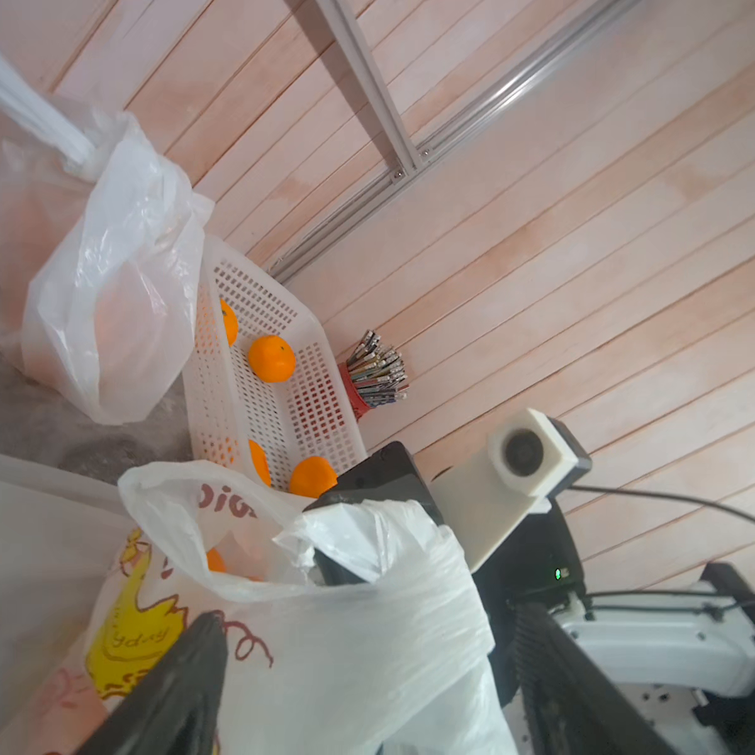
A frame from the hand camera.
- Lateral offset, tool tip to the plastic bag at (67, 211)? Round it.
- Left: 22 centimeters.
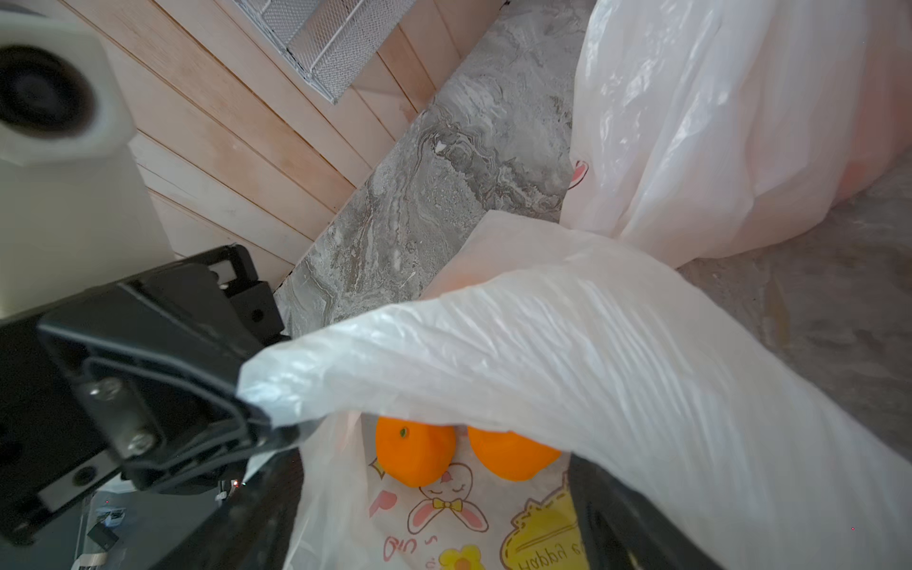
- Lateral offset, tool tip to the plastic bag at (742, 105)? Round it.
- Right: 14 centimeters.
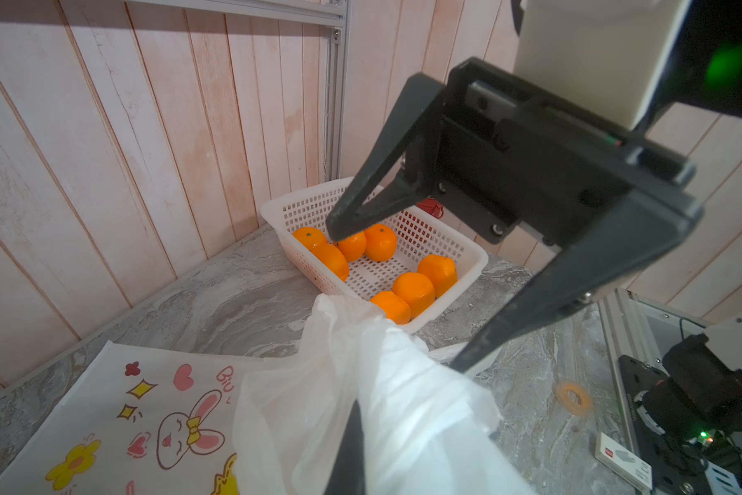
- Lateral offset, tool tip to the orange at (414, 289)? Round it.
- Right: 7 centimeters.
